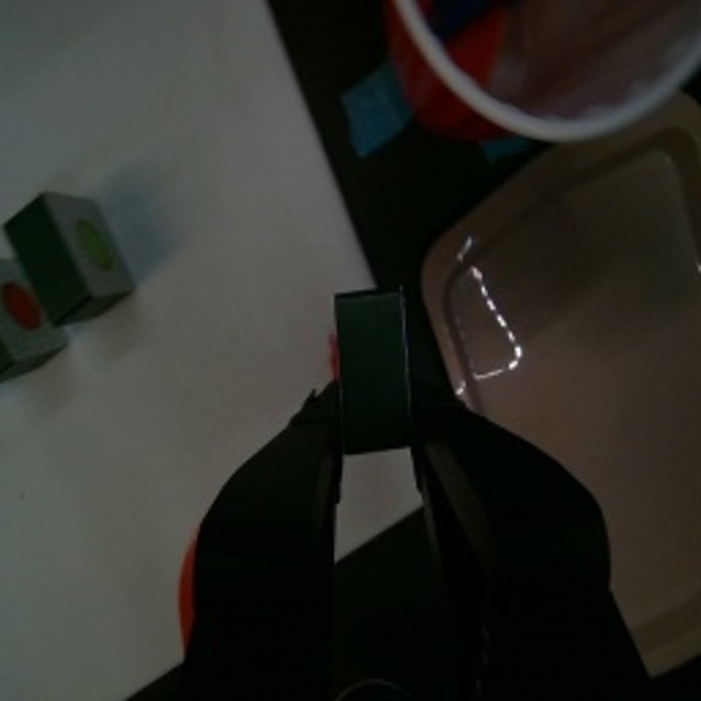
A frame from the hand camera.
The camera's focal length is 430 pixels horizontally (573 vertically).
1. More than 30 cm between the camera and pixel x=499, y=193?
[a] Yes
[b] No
[b]
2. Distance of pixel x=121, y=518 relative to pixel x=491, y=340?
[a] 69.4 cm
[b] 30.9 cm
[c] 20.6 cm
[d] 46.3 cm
[c]
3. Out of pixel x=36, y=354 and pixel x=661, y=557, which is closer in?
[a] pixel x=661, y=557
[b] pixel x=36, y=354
[b]
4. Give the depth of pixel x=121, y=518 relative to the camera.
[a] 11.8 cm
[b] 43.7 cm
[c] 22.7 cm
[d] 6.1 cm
[c]
